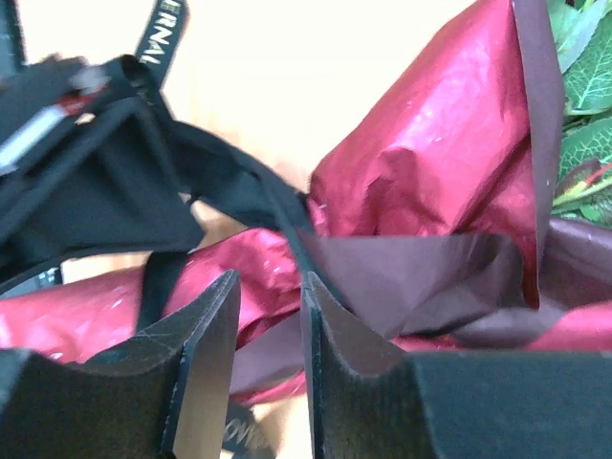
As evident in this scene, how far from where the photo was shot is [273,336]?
0.185 metres

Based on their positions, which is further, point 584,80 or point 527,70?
point 584,80

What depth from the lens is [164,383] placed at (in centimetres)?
6.1

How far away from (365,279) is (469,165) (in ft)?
0.201

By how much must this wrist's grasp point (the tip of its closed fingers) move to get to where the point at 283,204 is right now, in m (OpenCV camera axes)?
(0.002, -0.031, 0.053)

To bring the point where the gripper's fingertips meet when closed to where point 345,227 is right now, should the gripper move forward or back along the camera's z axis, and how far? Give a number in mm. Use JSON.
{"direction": "forward", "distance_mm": 39}

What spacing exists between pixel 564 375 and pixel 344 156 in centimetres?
16.0

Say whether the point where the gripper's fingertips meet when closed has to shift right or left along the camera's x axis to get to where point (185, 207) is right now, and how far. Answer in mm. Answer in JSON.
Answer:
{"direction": "left", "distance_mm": 42}

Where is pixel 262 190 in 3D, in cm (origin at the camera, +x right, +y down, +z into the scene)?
(-2.3, -2.0, 21.3)

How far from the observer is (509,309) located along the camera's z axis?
0.668ft

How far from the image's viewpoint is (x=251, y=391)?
19.1cm

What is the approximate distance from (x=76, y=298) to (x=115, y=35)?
175 millimetres

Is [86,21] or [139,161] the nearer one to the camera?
[139,161]

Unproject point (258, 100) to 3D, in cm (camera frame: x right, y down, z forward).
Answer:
(-3.0, -8.1, 25.6)

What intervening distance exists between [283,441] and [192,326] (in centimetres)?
22.5

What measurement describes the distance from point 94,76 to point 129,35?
154 millimetres

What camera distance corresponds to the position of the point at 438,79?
0.544 feet

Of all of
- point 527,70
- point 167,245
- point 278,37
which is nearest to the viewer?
point 527,70

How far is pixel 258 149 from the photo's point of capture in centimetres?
25.9

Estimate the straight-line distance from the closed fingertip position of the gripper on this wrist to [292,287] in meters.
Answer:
0.058

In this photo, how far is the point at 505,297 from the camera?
202 mm

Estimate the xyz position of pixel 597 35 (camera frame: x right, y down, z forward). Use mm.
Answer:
(125, -83, 181)

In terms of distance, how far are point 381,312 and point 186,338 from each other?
10.6cm

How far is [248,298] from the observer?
0.196 meters

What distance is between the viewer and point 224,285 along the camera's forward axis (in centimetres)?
12.4

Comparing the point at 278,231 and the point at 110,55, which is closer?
the point at 278,231

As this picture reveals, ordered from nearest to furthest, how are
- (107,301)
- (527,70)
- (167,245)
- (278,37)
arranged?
1. (527,70)
2. (167,245)
3. (107,301)
4. (278,37)
